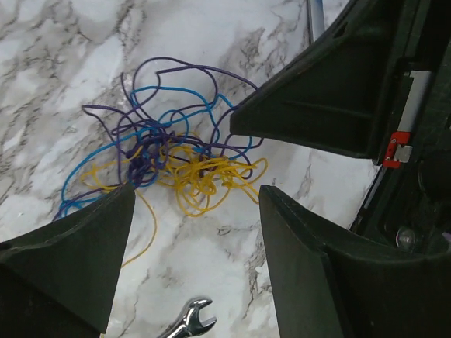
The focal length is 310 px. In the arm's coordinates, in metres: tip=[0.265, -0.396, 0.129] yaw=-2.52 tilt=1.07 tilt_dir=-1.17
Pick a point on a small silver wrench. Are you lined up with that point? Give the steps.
Small silver wrench: at (188, 325)
Where the gripper would land if lowered vertically: (153, 197)
Gap right in the image ≈ 0.030 m
Gap up in the image ≈ -0.104 m
Image right, in the arm's axes = (cos(yaw), sin(yaw)) = (cos(-2.52), sin(-2.52)) = (-0.813, -0.582)
Image up, in the arm's axes = (-sin(yaw), cos(yaw)) = (0.582, -0.813)
Move = gap right × image right + gap up × image up = 0.030 × (-0.813, -0.582) + (-0.104) × (0.582, -0.813) = (-0.085, 0.067) m
Goal = tip + move = (0.265, -0.396) + (-0.085, 0.067) = (0.180, -0.329) m
Distance to move = √((-0.085)² + 0.067²) = 0.108 m
Lined up (within 0.02 m)? 0.108 ≥ 0.02, so no
